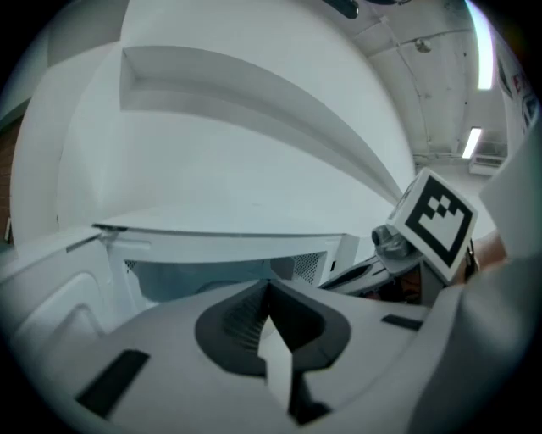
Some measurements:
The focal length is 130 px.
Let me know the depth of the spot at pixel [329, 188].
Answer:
Roughly 67.9cm
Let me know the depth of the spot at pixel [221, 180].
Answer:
Roughly 41.5cm
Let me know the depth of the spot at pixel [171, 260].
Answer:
Roughly 9.9cm
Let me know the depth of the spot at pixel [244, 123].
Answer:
Roughly 41.5cm
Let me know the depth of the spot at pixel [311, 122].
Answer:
Roughly 52.4cm
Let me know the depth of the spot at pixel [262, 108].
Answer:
Roughly 43.5cm
